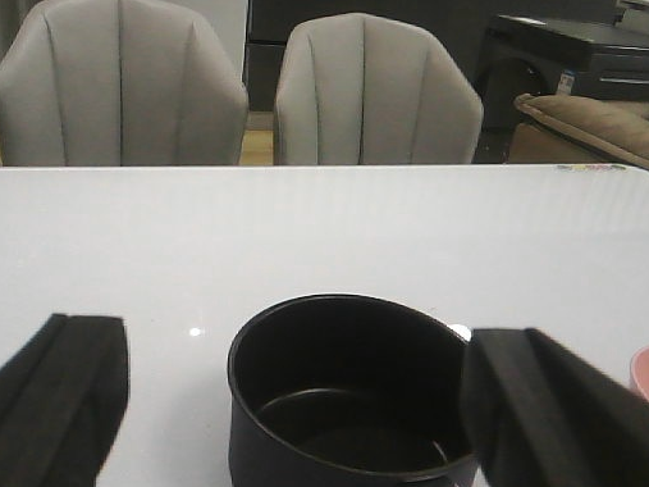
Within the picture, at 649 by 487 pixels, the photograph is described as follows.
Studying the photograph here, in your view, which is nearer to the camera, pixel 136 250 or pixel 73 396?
pixel 73 396

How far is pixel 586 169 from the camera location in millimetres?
1074

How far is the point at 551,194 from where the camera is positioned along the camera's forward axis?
3.138ft

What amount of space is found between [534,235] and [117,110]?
82.2 cm

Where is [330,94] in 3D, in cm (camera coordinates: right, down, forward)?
(1.3, -31.2, 130.4)

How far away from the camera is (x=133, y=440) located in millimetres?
427

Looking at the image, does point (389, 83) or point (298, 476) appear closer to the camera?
point (298, 476)

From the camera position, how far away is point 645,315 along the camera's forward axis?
2.213 ft

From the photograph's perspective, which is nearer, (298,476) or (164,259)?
(298,476)

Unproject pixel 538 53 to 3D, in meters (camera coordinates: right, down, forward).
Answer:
(0.660, -0.589, 1.963)

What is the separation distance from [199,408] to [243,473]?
0.327ft

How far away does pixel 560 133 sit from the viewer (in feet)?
5.530

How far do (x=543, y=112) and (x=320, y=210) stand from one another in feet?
3.750

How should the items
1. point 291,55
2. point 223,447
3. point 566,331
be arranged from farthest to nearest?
point 291,55 > point 566,331 > point 223,447

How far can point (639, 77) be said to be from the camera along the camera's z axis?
1.865 m

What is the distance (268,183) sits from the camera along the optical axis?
0.863m

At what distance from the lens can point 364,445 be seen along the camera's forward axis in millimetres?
451

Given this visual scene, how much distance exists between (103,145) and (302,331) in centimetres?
89.8

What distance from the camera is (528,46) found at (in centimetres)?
200.2

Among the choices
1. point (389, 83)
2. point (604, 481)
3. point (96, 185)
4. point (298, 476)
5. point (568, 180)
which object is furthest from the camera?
point (389, 83)

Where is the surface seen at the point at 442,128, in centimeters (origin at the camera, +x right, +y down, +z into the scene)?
(25.0, -24.4, 133.9)

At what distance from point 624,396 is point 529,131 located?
1789mm

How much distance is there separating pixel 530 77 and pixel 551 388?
2062 millimetres
